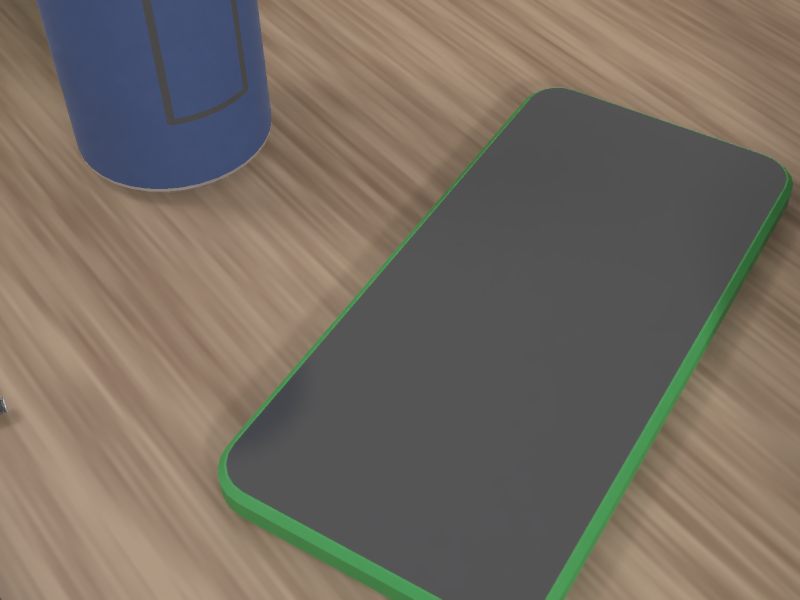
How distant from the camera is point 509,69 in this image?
1.123ft

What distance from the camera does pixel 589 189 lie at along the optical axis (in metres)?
0.294

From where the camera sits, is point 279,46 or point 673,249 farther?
point 279,46

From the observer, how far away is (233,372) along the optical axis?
0.875 feet

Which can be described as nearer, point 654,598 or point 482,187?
point 654,598

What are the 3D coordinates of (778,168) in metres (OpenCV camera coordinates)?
(0.097, -0.034, 0.298)

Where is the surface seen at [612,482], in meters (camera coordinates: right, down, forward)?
(0.043, 0.037, 0.235)

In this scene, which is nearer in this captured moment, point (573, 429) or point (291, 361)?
point (573, 429)

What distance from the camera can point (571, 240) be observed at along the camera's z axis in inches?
11.10

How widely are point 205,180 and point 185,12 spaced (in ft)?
0.164

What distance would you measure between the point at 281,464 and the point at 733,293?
112 millimetres

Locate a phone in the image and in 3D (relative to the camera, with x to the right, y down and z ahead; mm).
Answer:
(510, 357), at (24, 13, 257)

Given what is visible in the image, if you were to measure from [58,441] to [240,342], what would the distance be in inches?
1.83

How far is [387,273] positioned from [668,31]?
5.41 inches

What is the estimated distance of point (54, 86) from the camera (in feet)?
1.118

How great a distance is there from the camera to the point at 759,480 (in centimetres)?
24.4

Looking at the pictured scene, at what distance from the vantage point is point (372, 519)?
23.0cm

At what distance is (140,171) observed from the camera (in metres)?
0.298
